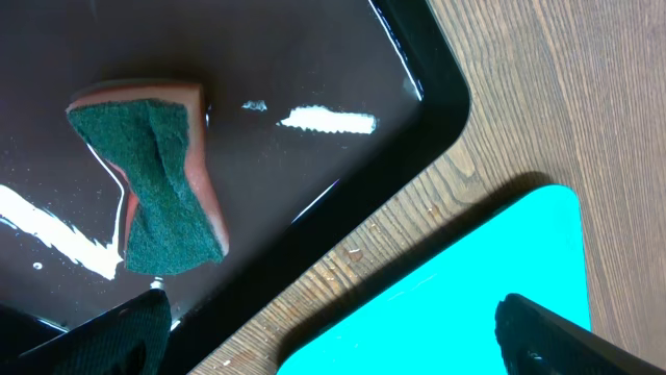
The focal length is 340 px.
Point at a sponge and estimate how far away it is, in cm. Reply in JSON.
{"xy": [137, 123], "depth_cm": 14.1}
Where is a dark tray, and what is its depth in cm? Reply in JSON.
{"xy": [295, 53], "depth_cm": 17.8}
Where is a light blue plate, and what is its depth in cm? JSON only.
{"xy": [419, 331], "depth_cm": 31.3}
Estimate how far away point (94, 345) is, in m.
0.066
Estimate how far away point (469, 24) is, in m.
0.209
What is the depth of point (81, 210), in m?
0.175
